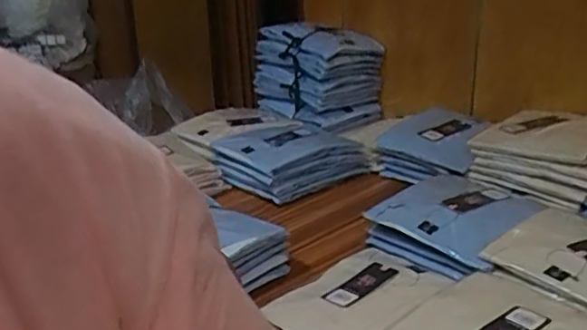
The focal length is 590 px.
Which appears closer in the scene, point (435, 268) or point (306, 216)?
point (435, 268)

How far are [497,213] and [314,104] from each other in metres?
0.62

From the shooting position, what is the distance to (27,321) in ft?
0.53

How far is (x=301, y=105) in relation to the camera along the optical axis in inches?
58.29

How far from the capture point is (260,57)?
5.094 feet

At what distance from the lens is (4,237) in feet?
0.54

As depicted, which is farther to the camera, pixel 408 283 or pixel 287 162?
pixel 287 162

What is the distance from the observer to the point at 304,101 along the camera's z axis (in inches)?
57.89

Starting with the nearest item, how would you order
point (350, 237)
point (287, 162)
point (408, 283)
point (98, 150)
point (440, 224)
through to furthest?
1. point (98, 150)
2. point (408, 283)
3. point (440, 224)
4. point (350, 237)
5. point (287, 162)

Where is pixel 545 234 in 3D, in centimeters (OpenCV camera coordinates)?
(35.6, 9.8, 82.8)

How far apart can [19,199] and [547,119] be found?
1073 millimetres

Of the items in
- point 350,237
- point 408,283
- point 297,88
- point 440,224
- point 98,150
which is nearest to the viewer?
point 98,150

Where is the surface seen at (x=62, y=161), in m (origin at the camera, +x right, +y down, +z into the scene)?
(-0.072, -0.001, 0.182)

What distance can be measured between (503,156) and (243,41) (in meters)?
1.81

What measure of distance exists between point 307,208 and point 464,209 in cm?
31.0

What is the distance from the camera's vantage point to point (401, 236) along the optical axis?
89.8 cm

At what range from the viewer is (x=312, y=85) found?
1.44 meters

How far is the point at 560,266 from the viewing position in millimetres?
763

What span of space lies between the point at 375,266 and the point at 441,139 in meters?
0.41

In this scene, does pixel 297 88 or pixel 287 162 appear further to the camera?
pixel 297 88

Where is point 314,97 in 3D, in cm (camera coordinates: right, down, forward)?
(5.2, -16.5, 143.9)

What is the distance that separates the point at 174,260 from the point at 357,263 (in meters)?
0.68

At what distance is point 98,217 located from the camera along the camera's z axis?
190 mm
